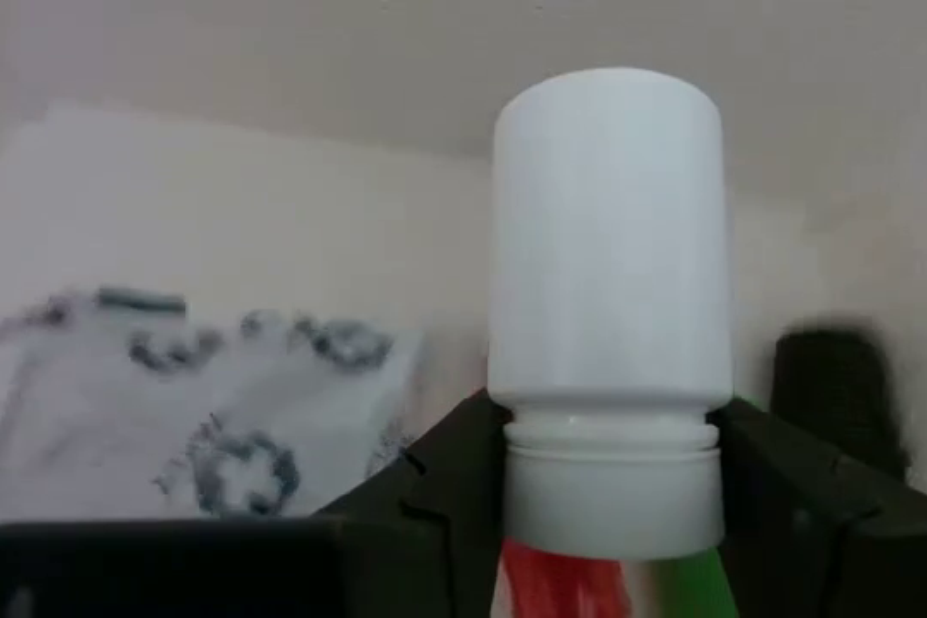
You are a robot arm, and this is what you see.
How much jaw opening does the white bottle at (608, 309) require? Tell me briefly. A grasp on the white bottle at (608, 309) requires a jaw opening of about 39 millimeters.
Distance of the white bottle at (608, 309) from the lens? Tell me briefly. From the viewpoint of this photo, the white bottle at (608, 309) is 84 millimeters away.
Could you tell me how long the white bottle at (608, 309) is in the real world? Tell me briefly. The physical length of the white bottle at (608, 309) comes to roughly 75 millimeters.
